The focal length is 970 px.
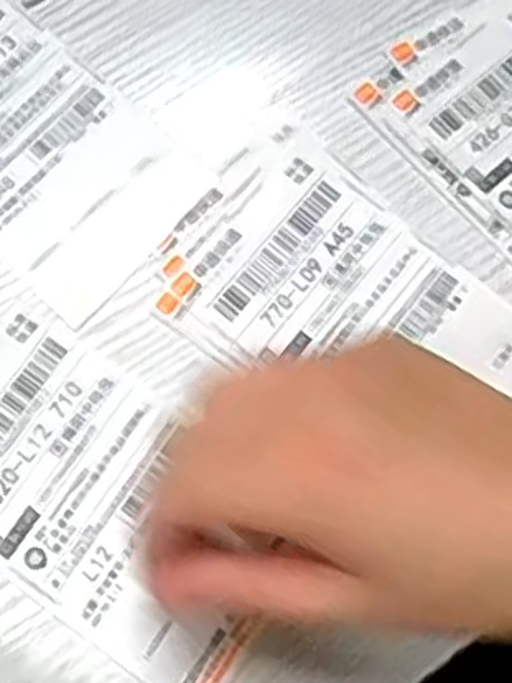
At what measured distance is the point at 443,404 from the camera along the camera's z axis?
0.834ft

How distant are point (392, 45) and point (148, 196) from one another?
11.1 centimetres

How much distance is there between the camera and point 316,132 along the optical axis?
35.4 centimetres

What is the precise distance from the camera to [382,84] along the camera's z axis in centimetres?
36.0

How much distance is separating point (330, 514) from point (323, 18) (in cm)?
20.9

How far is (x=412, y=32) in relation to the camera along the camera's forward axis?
0.367 metres

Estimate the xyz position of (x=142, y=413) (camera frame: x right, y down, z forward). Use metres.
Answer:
(-0.038, 0.024, 0.328)

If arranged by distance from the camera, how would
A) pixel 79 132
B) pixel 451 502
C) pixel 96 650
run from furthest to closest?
pixel 79 132 > pixel 96 650 > pixel 451 502

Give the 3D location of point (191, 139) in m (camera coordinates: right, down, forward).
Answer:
(-0.023, -0.074, 0.350)

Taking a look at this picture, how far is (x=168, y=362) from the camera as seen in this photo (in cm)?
33.1

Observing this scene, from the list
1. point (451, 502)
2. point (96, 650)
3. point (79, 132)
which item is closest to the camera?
point (451, 502)

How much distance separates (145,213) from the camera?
0.342m

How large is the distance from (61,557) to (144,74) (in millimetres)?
174

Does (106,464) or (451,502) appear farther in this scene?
(106,464)

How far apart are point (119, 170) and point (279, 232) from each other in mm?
62

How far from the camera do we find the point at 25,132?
344 mm

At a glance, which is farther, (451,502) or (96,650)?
(96,650)

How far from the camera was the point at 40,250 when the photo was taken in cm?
33.2

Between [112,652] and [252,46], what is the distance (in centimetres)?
21.8

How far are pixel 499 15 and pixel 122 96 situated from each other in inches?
5.87

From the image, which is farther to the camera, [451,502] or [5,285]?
[5,285]

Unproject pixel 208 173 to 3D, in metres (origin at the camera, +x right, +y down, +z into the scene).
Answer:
(-0.017, -0.061, 0.348)

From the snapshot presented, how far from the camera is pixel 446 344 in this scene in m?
0.345
